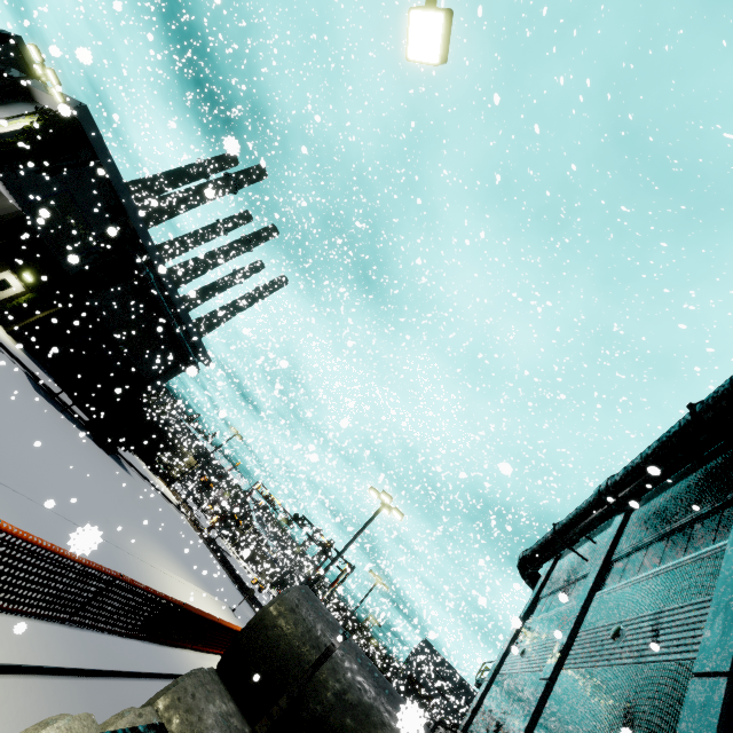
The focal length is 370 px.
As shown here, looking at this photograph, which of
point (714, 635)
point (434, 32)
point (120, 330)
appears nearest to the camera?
point (434, 32)

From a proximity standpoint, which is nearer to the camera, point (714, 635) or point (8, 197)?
point (714, 635)

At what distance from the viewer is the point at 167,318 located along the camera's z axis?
3031 centimetres

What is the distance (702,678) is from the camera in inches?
252

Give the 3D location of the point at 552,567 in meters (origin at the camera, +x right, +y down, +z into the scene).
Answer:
(10.81, 11.67, 21.28)

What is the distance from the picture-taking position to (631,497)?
1290 cm

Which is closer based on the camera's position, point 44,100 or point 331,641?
point 331,641

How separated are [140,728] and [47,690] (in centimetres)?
433

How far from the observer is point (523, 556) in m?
21.1

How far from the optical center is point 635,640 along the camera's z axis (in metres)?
9.40

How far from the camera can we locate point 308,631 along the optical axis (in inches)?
244

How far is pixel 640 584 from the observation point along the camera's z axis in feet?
36.0

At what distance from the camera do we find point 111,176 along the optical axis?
910 inches

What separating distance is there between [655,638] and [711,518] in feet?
12.2

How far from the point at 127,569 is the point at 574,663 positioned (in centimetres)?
1475

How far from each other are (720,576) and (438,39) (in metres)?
11.5

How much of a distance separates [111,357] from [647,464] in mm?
35876

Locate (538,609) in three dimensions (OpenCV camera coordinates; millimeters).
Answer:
(9120, 12877, 19391)

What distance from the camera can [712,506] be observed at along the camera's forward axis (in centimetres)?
1006

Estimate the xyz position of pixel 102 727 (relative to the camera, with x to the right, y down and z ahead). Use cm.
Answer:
(-238, 326, 331)

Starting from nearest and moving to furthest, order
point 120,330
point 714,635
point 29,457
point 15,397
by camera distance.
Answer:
1. point 714,635
2. point 29,457
3. point 15,397
4. point 120,330

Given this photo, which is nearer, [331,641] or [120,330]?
[331,641]

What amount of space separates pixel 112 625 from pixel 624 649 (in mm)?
12577
